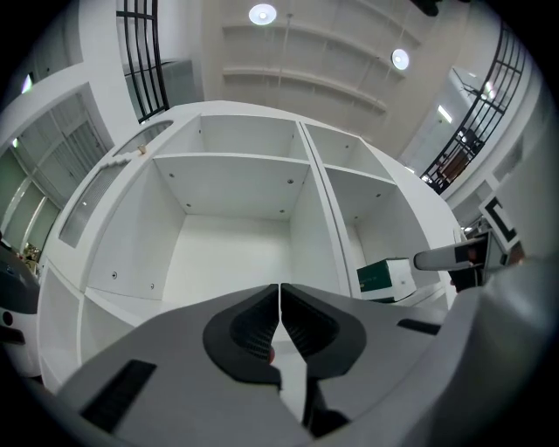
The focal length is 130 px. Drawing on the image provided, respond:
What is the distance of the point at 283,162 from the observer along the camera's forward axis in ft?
0.905

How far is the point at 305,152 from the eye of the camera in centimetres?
31.7

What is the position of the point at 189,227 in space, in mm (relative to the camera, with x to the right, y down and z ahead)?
(-306, 21, 408)

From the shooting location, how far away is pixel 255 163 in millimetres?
276

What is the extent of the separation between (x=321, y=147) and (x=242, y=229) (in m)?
0.479

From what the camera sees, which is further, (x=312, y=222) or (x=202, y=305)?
(x=312, y=222)

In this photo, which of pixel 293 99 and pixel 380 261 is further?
pixel 293 99

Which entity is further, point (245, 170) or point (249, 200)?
point (249, 200)

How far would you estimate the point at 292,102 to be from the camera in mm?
2928

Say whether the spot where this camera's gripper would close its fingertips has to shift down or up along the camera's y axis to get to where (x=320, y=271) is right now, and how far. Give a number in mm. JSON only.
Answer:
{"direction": "down", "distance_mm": 30}

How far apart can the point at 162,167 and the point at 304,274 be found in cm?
43.4

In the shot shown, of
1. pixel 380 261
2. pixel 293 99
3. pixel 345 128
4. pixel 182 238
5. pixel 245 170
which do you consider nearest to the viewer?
pixel 380 261

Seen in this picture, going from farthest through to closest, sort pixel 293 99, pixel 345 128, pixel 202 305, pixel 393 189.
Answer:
1. pixel 345 128
2. pixel 293 99
3. pixel 393 189
4. pixel 202 305

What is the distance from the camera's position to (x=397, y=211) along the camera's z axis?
0.310 m

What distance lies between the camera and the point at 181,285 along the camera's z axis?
0.312 meters

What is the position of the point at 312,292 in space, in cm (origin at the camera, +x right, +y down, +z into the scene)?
(2.5, 5.1, 8.7)

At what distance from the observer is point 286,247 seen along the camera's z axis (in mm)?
426

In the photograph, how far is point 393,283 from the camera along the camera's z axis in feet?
0.536

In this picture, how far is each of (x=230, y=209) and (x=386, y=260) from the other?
0.427m

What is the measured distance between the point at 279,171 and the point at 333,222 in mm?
172

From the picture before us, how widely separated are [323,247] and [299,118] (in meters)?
1.597

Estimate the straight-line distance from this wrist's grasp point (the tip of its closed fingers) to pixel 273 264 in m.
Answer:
0.293

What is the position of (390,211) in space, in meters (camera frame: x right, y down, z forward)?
(0.346, -0.030, 0.335)

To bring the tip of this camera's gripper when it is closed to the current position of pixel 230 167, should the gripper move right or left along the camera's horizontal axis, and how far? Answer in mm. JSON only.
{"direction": "left", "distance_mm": 118}

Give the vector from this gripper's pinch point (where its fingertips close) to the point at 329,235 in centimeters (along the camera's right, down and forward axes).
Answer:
(6.7, -3.3, 7.6)

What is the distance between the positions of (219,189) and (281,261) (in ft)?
0.914

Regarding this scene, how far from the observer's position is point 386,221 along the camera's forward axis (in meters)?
0.351
